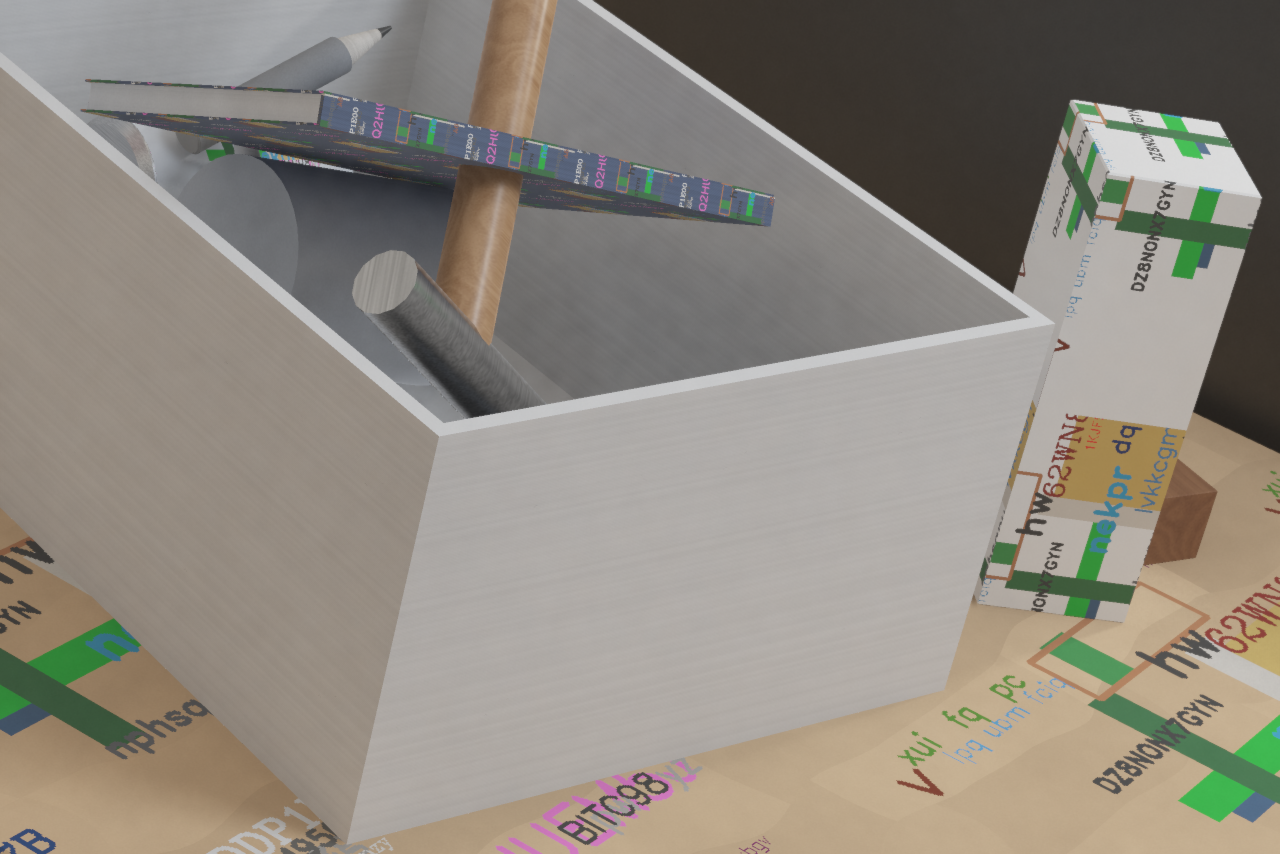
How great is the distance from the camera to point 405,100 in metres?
1.850

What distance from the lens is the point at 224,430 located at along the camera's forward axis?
1476 mm

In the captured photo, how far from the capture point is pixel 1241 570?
5.884 feet

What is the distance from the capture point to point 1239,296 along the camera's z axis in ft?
6.277

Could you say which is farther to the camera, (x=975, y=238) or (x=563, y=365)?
(x=975, y=238)

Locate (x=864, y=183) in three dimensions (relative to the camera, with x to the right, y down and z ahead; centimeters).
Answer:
(11.1, -12.0, 200.7)

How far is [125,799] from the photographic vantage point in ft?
4.753

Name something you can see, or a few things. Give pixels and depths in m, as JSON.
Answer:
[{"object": "box", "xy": [1115, 350], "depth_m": 1.659}, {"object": "hammer", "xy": [474, 239], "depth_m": 1.522}]

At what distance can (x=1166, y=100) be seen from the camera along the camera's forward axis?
1.904m

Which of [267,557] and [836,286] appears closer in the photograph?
[267,557]

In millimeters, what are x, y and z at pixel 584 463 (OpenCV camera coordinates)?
(-20, 13, 1432)

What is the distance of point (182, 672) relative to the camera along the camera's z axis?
1.521 m

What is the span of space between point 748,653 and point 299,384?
0.222 metres

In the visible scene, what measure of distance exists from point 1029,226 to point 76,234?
0.588m

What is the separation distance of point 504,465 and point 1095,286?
33.9 centimetres

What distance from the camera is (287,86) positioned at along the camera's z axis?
1694 mm

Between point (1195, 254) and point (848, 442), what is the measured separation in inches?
8.03

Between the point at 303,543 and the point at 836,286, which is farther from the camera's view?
the point at 836,286
